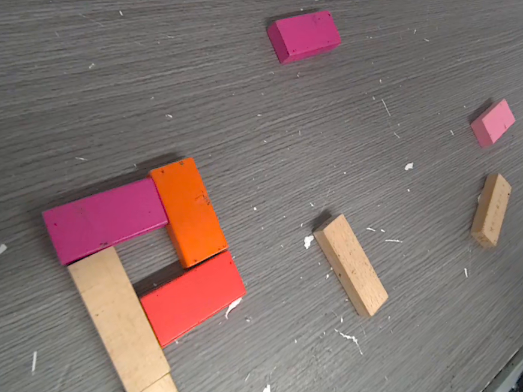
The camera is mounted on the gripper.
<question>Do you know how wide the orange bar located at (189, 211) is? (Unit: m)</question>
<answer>0.028 m</answer>
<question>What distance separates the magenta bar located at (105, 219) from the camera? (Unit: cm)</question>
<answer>Roughly 22.6 cm.</answer>
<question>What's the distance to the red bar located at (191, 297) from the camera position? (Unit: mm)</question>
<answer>It's roughly 242 mm from the lens.</answer>
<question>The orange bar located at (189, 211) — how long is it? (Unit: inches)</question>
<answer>close to 2.4 in</answer>
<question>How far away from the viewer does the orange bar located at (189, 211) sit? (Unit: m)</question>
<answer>Around 0.251 m.</answer>
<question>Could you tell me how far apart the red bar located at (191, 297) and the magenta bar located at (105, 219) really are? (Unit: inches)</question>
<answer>That's roughly 2.6 in.</answer>
